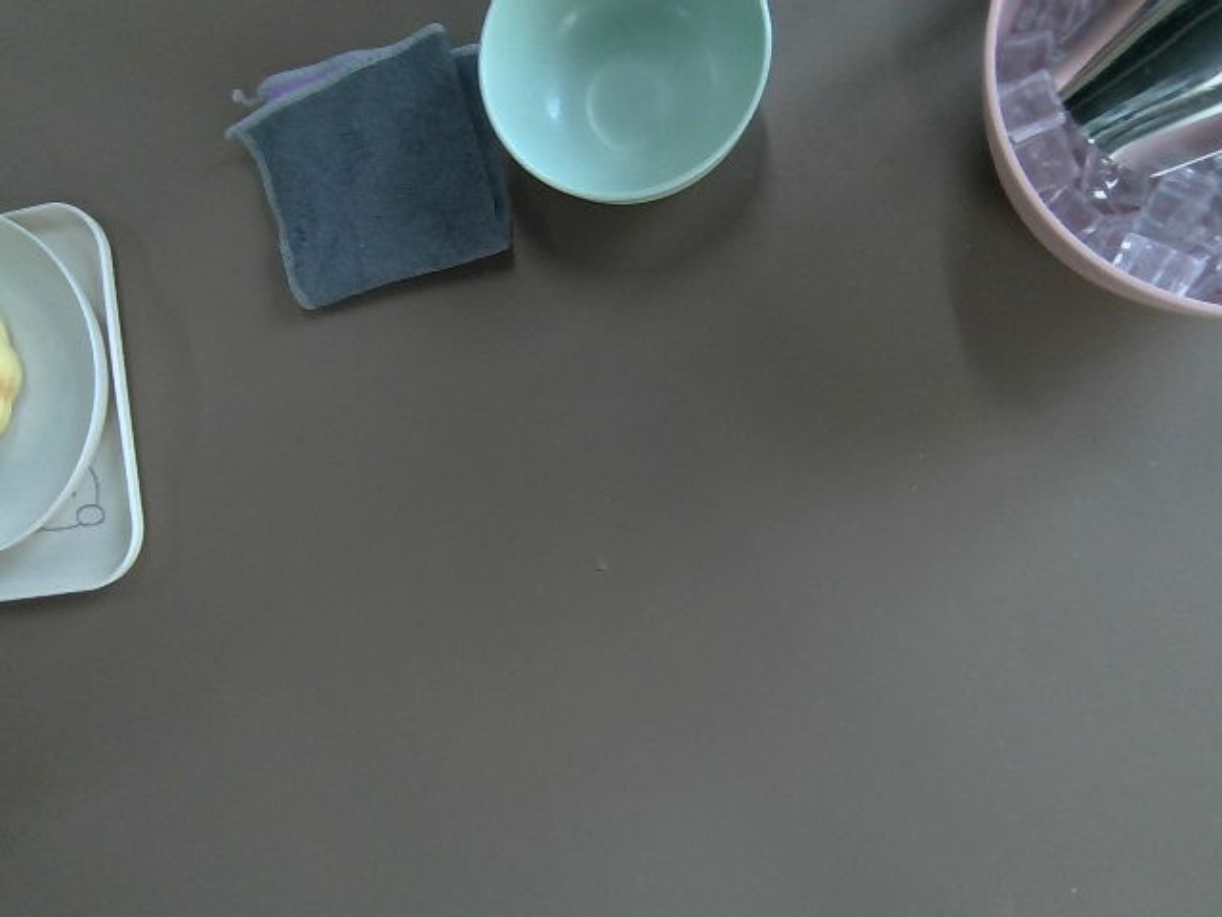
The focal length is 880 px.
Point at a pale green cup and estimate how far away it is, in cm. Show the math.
Pixel: (617, 100)
Endpoints: (484, 101), (758, 101)
Size in pixels = 758 - 484 = 274 px
Real size ≈ 12.7 cm
Depth = focal length · real size / size in pixels = 880 · 12.7 / 274 = 40.8 cm
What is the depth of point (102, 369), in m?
0.486
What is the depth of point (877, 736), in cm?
42.9
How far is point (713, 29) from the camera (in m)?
0.417
